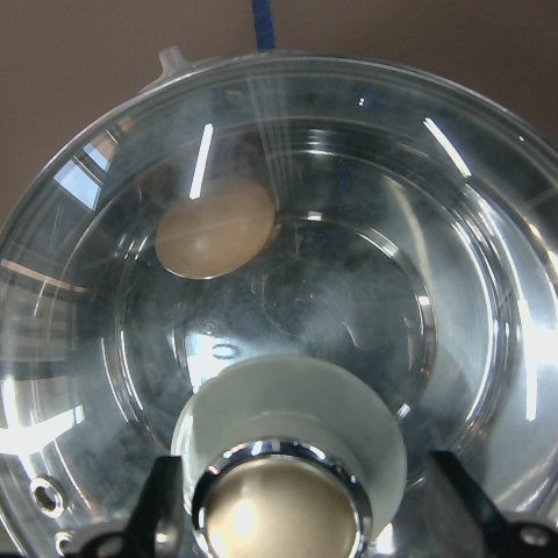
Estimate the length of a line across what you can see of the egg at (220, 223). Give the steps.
True size ~ 6.0 cm
Endpoints: (162, 265), (267, 192)
Size in the image = sqrt((267 - 162)**2 + (265 - 192)**2) = 128 px
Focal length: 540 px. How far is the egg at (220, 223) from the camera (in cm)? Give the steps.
Depth = focal length * true size / size in the image = 540 * 6.0 / 128 = 25.3 cm
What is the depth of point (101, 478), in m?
0.228
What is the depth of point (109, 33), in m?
0.301
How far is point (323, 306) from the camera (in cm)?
28.1
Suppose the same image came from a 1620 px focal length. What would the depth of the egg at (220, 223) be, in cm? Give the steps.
Depth = focal length * true size / size in the image = 1620 * 6.0 / 128 = 75.9 cm
